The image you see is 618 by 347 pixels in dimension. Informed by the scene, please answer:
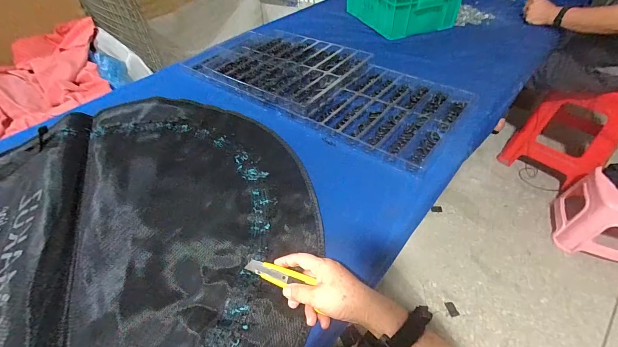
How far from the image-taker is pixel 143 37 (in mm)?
1556

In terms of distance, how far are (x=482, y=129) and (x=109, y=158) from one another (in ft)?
3.085

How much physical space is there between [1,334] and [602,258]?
183.8 centimetres

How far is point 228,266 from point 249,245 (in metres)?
0.049

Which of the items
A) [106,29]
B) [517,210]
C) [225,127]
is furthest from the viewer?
[106,29]

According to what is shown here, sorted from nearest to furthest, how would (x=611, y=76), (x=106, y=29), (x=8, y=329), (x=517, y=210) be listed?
(x=8, y=329)
(x=611, y=76)
(x=517, y=210)
(x=106, y=29)

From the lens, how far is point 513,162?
154.4 cm

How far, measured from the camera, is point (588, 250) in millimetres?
1203

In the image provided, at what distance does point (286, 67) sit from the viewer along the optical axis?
89.1cm

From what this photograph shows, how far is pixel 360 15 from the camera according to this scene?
4.171 feet

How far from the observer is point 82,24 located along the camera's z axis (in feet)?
6.181

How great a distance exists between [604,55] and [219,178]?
145.6cm

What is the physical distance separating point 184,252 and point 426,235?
1113 millimetres

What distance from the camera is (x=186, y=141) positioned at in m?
0.746

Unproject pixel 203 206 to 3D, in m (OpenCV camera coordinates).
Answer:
(-0.217, 0.067, 0.587)

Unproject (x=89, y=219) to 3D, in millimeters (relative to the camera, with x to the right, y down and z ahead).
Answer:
(-444, 94, 577)

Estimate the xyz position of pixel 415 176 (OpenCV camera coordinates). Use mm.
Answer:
(223, 6, 599)

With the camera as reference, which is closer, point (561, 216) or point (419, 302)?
point (419, 302)

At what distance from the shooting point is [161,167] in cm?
68.0

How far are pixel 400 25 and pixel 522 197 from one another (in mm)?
1071

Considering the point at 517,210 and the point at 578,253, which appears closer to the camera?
the point at 578,253

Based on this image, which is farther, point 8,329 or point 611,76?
point 611,76

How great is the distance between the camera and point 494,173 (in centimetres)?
154.9
